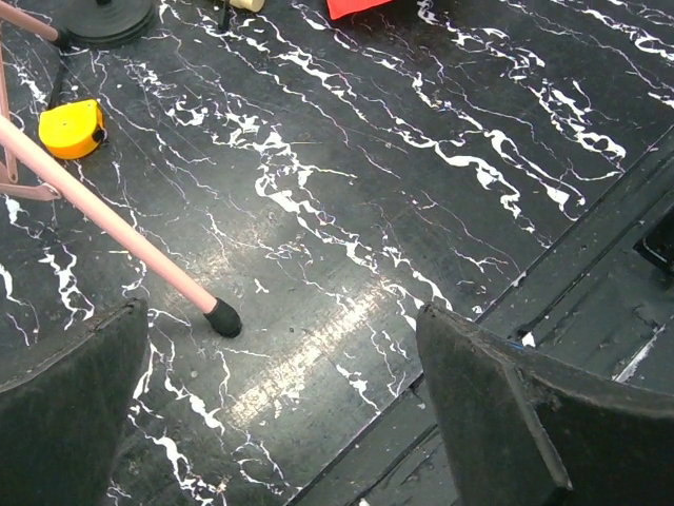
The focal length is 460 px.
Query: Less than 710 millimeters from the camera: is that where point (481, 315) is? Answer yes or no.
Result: yes
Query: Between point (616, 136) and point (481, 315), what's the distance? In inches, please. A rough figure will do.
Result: 9
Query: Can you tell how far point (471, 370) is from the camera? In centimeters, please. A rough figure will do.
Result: 11
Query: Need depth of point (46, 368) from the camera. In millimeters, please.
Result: 83
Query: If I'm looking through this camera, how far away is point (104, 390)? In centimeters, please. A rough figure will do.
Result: 11
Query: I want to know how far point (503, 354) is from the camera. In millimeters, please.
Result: 101
